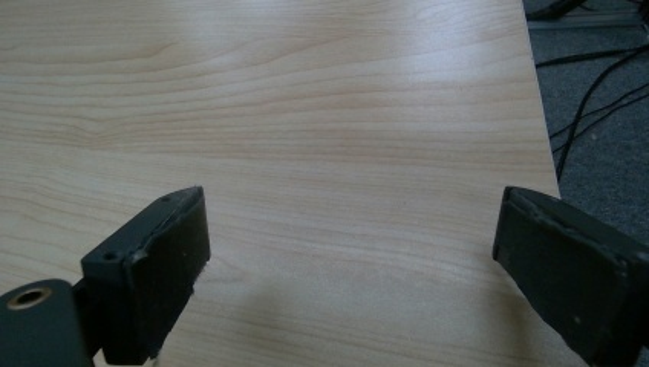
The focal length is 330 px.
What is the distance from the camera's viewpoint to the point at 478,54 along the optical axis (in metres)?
0.157

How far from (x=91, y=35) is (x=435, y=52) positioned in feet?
0.763

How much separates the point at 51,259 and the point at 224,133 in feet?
0.280

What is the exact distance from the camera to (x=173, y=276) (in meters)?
0.074

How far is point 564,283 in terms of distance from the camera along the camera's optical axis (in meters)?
0.068

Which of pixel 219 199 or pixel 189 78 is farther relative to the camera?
pixel 189 78

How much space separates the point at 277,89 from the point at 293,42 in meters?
0.039

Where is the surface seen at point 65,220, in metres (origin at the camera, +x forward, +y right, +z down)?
(0.142, -0.111, 0.016)

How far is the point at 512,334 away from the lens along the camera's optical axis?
0.304ft

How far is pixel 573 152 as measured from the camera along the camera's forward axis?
0.898m

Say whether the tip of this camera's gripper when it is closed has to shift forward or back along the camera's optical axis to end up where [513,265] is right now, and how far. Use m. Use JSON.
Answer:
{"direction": "back", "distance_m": 0.028}

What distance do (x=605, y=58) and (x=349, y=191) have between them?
52.89 inches

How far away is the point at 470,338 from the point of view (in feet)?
0.307

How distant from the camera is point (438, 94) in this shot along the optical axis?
147 mm

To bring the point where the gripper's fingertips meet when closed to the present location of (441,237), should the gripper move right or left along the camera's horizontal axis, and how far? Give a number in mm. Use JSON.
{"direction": "right", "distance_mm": 30}

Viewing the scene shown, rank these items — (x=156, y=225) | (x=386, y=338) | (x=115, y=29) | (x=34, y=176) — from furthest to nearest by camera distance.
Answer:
(x=115, y=29) > (x=34, y=176) > (x=386, y=338) > (x=156, y=225)

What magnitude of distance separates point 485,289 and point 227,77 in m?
0.156

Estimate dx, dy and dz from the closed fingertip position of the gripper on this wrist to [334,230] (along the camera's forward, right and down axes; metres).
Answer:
(0.007, -0.005, 0.010)

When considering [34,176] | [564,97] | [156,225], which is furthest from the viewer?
[564,97]

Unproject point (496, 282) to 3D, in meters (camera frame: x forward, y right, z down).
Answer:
(0.101, 0.053, 0.030)

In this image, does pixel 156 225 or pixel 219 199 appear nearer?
pixel 156 225

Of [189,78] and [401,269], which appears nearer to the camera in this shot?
[401,269]

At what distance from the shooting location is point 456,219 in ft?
0.373

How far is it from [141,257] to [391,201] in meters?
0.084

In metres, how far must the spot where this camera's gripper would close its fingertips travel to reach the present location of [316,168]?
0.029

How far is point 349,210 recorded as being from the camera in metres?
0.123

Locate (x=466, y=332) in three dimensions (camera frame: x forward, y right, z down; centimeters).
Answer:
(9.5, 4.1, 4.3)
